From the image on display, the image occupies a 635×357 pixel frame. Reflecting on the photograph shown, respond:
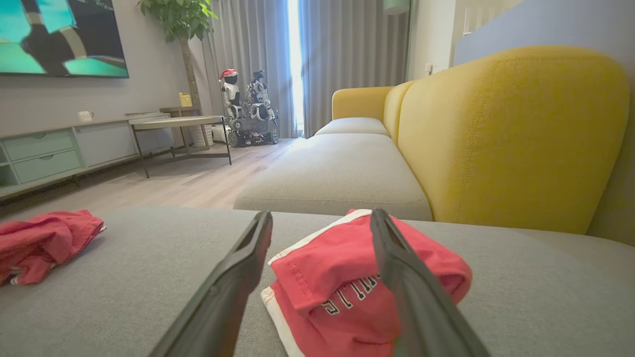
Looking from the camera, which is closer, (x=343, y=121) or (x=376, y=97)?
(x=343, y=121)

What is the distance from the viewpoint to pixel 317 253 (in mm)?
203

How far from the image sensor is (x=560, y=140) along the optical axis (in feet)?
1.464

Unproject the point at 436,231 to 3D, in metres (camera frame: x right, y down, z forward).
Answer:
(0.192, 0.055, 0.397)

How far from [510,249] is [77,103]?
3.060 m

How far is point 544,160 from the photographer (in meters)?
0.465

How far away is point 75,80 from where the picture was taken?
79.38 inches

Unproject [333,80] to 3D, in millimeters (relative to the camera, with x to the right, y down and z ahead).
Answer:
(222, -1701, 3498)

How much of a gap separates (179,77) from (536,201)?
389.0 cm

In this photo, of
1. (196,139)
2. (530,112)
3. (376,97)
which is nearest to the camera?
(530,112)

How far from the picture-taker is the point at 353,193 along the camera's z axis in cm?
65.2

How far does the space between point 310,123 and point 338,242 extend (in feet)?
12.238

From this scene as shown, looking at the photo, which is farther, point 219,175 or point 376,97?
point 376,97

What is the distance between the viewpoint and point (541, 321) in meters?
0.224

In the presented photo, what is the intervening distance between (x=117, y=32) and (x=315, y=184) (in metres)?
3.008

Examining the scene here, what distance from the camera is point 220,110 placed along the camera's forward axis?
3.868m

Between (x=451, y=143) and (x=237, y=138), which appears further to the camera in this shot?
(x=237, y=138)

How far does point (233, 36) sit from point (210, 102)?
1024 mm

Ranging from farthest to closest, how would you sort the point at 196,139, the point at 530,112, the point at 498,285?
1. the point at 196,139
2. the point at 530,112
3. the point at 498,285

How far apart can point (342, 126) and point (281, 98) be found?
6.805 ft

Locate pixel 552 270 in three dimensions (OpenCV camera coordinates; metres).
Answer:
(0.292, 0.090, 0.292)

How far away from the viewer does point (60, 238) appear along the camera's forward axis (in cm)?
33.1

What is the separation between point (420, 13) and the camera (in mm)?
2442
